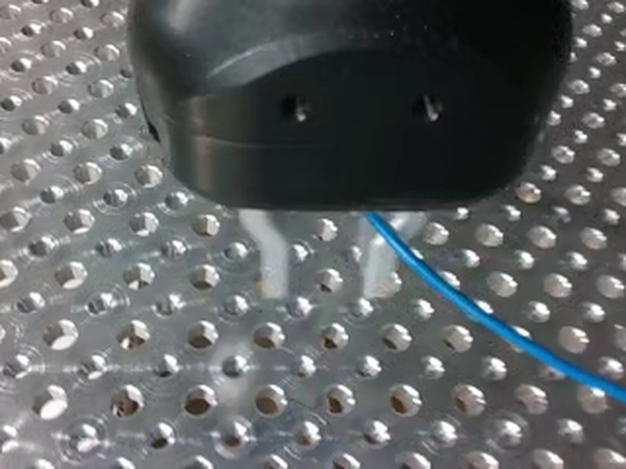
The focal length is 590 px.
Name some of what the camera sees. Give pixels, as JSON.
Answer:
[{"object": "blue cable", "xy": [509, 339]}]

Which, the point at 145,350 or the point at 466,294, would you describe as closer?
the point at 145,350

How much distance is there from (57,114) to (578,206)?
0.20m

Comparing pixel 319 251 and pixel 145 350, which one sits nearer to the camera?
pixel 145 350

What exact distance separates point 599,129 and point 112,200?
0.20m

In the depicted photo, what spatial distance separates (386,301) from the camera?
0.19m

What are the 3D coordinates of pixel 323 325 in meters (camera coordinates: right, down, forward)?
(0.003, 0.029, 0.185)

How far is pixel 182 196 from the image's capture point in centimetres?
20.2

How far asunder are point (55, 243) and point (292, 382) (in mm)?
86

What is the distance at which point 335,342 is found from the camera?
0.600 ft

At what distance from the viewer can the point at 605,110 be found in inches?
10.36

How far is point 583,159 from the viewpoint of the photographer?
9.64 inches

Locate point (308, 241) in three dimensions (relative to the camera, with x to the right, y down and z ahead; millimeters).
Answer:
(-2, 2, 201)

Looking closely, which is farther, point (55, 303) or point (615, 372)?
point (615, 372)

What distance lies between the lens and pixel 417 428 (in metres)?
0.17

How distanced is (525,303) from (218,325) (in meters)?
0.10

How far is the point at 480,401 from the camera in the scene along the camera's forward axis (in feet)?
0.59

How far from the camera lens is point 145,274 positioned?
0.604 feet
